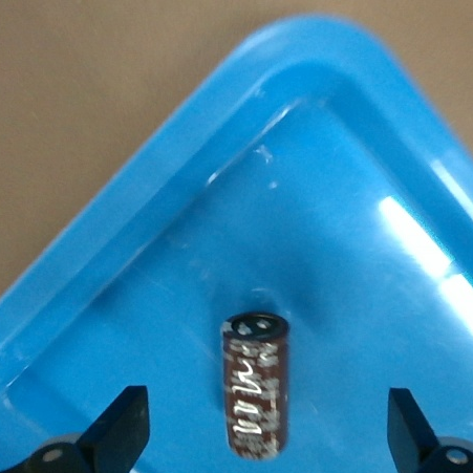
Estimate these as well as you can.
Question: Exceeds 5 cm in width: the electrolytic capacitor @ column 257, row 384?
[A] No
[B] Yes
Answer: [A] No

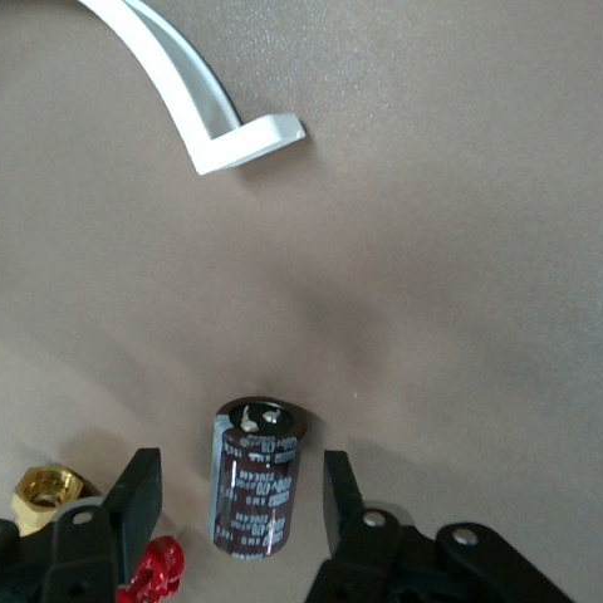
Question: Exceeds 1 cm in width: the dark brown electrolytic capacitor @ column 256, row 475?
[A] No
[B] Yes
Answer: [B] Yes

